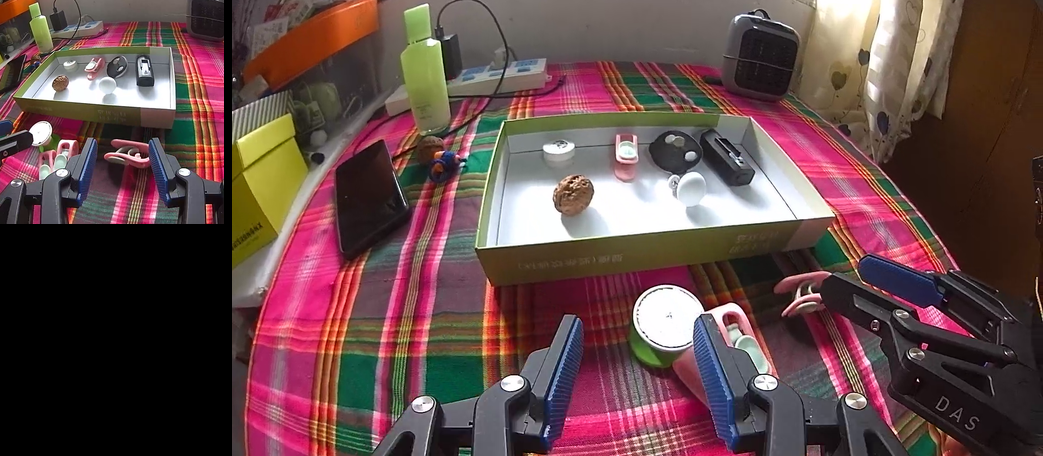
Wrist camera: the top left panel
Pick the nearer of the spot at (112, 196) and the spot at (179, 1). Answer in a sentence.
The spot at (112, 196) is closest.

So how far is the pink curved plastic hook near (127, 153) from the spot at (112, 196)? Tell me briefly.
47 millimeters

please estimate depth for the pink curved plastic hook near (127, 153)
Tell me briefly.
155 millimeters from the camera.

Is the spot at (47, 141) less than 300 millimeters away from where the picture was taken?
Yes

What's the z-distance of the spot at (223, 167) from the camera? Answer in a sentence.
I'd estimate 131 millimeters.

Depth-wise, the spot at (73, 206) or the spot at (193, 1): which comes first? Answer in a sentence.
The closer one is the spot at (73, 206).

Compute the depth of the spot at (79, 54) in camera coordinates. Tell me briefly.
Looks like 301 millimeters.

